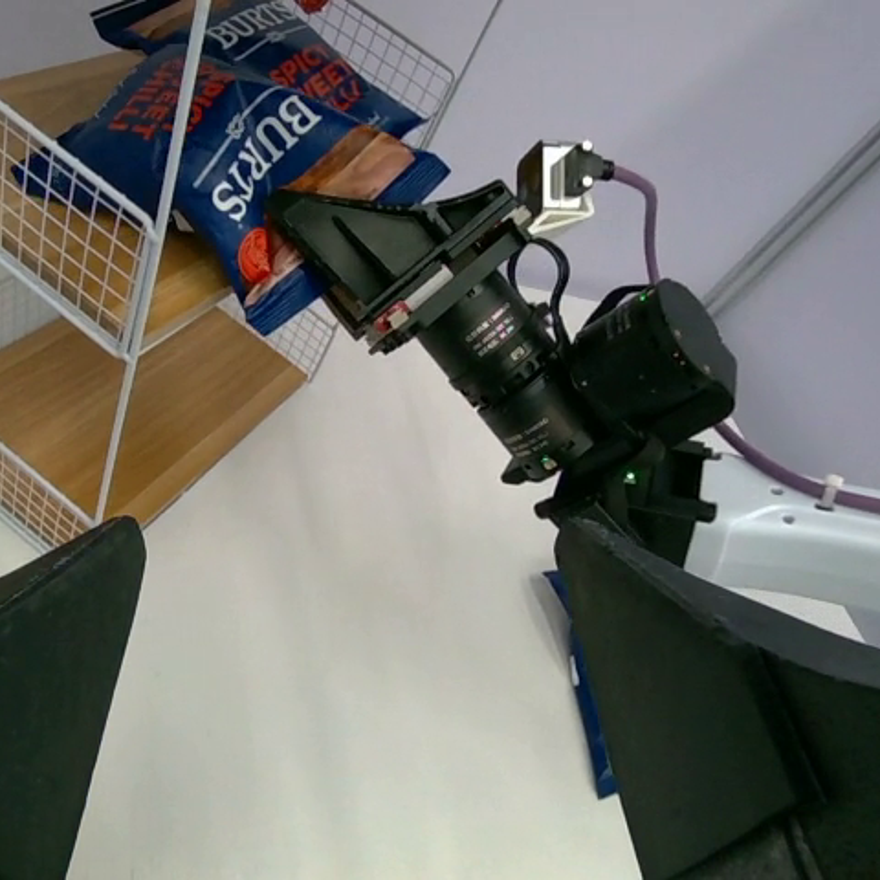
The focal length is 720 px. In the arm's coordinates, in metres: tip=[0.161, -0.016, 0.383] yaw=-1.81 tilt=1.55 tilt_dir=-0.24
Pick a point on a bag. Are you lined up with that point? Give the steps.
Bag: pixel (263, 37)
Where the gripper would land if lowered vertically: (122, 851)
Error right in the image ≈ -0.042 m (measured in the arm's xy plane; from this camera angle, the point appears right of the landing spot)
Error up in the image ≈ 0.399 m
Image right, in the arm's axes = (cos(yaw), sin(yaw)) = (cos(-1.81), sin(-1.81)) = (-0.237, -0.972)
Image up, in the arm's axes = (-sin(yaw), cos(yaw)) = (0.972, -0.237)
Move = error right × image right + error up × image up = -0.042 × (-0.237, -0.972) + 0.399 × (0.972, -0.237) = (0.398, -0.054) m
Goal = tip + move = (0.161, -0.016) + (0.398, -0.054) = (0.559, -0.070) m
Length of the move = √(0.398² + (-0.054)²) = 0.402 m
Lined up (within 0.02 m)? 0.402 ≥ 0.02, so no
